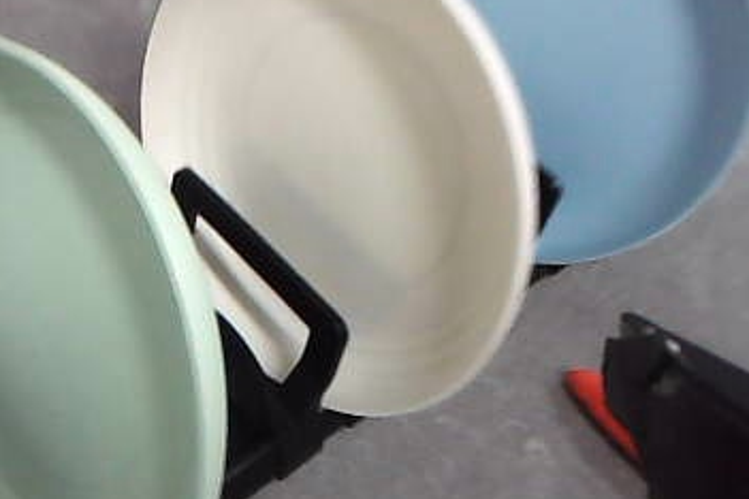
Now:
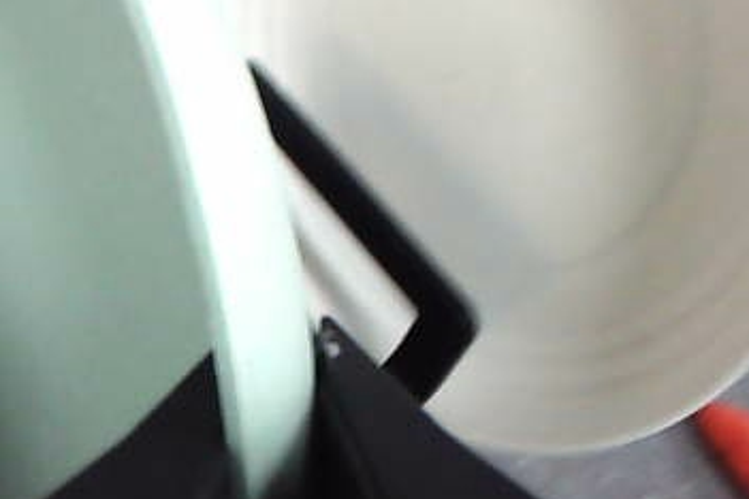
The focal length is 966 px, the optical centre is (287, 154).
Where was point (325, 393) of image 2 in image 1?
on the gripper
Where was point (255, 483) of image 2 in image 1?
moved
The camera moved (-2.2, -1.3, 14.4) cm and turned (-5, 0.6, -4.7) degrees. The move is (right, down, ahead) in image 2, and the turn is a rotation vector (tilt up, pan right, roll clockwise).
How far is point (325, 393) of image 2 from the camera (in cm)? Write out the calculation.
Match in image 1: it moves with the camera, so can't triangulate
Depth ≈ 11.0 cm
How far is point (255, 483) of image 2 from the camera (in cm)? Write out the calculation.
Match in image 1: it moved, so can't triangulate
Depth ≈ 9.6 cm
